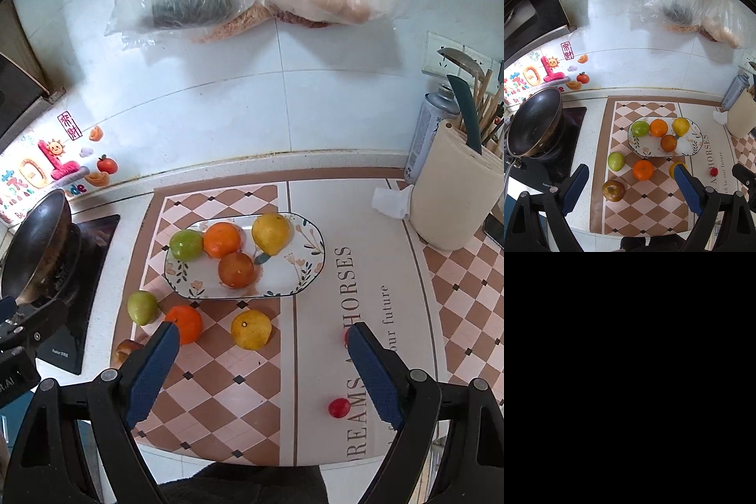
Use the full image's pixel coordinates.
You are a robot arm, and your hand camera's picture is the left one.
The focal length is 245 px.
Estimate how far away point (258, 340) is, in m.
0.315
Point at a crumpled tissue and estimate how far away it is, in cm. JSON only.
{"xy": [390, 201], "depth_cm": 43.1}
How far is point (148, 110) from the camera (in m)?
0.377
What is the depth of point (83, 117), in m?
0.351
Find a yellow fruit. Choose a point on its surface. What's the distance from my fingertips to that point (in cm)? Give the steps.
Where the fingertips would meet: at (265, 326), depth ≈ 12.9 cm
Yellow fruit: at (251, 329), depth ≈ 31.2 cm
Forward = object depth − fingertip depth = 31.2 − 12.9 = 18.3 cm
Right of the fingertips ≈ -1.6 cm
Down from the fingertips ≈ 5.6 cm
Straight-line distance = √(forward² + right² + down²) = √(18.3² + (-1.6)² + 5.6²) = 19.2 cm
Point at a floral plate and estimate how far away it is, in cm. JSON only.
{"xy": [303, 278], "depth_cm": 37.6}
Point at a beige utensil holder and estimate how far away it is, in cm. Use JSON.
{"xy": [457, 199], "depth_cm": 28.0}
